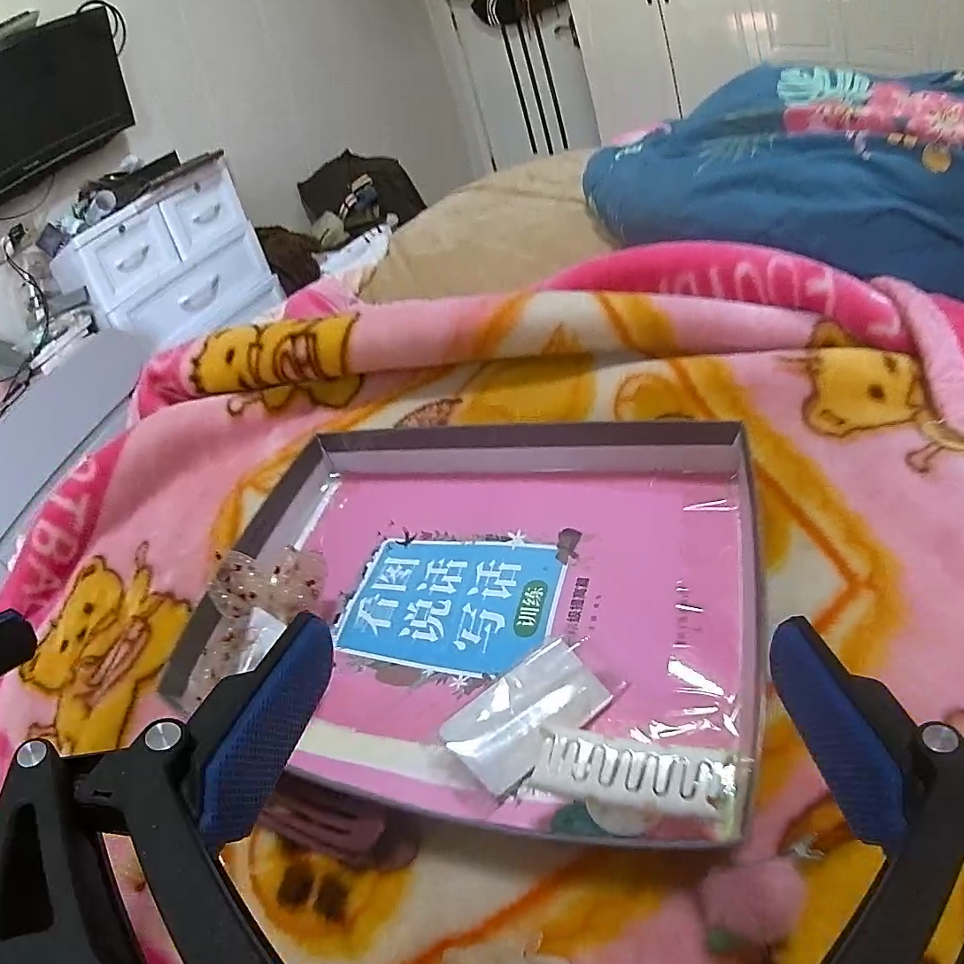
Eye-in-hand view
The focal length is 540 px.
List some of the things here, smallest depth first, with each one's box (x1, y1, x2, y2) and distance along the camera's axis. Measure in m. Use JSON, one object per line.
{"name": "white hair clip", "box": [528, 726, 738, 822], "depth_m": 0.177}
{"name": "clear plastic packet", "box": [438, 637, 624, 802], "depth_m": 0.209}
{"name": "gray shallow box", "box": [237, 422, 767, 847], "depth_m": 0.301}
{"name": "white drawer cabinet", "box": [51, 158, 283, 350], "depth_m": 1.142}

